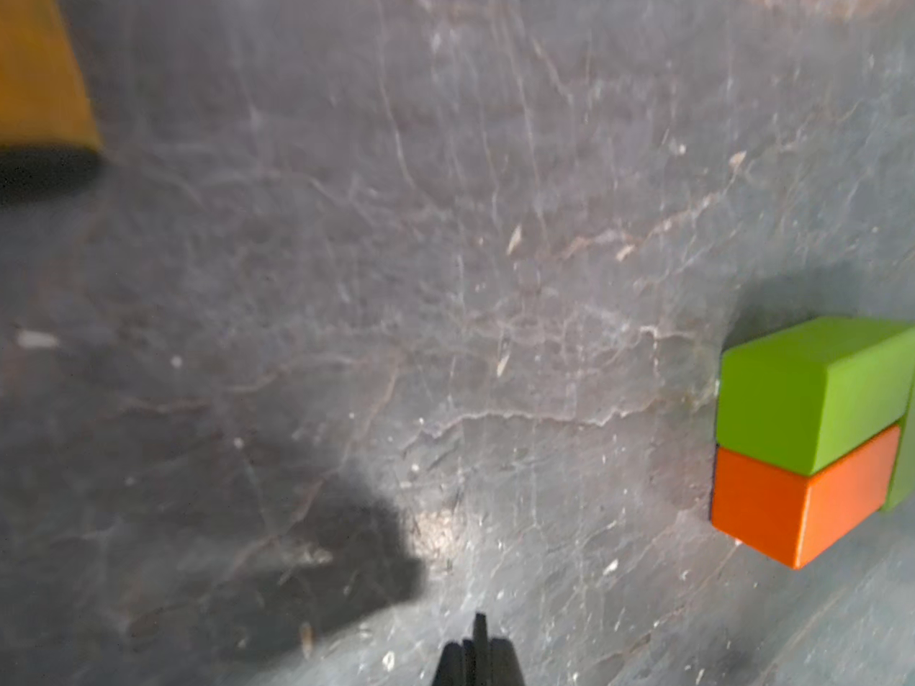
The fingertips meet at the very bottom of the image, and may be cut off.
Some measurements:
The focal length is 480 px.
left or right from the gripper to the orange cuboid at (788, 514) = right
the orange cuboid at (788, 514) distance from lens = 144 mm
